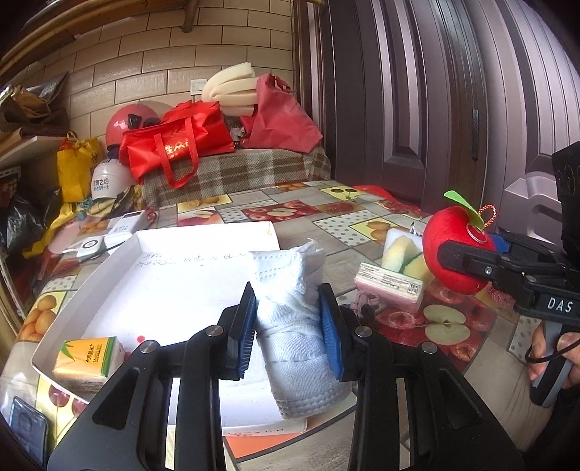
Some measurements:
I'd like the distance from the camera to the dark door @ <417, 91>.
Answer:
23.9 inches.
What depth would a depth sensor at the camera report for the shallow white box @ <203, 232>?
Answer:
13.5 inches.
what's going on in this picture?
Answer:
a gripper is holding a crumpled white thing with a faint pattern over a cluttered table with a shallow white box on it, and a hand on the right holds another black gripper with a round red object.
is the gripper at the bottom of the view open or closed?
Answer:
it's partly open, with its fingers on either side of a crumpled white item.
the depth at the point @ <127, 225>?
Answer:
14.7 inches.
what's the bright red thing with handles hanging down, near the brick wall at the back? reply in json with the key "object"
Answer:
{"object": "bag"}
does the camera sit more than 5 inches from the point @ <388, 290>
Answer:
Yes.
